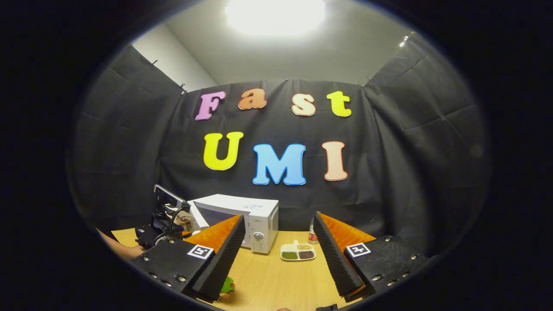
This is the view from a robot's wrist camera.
Distance between the point at (311,95) and the point at (273,209) please
[m] -> 0.978 metres
Compare the depth of the point at (273,209) and the point at (238,163). Which is farther? -> the point at (238,163)
The point at (238,163) is how far from the point at (233,62) in m? -> 2.241 metres
Can you tell how far the point at (311,95) is from the camera in m? -> 0.995 metres
Give me the range from the camera to the point at (179,88). [m] -> 1.094 metres
Which is closest to the camera between the point at (233,62) and the point at (217,172)? -> the point at (217,172)
How far does the camera sit from the point at (341,171) in m? -> 0.835 metres
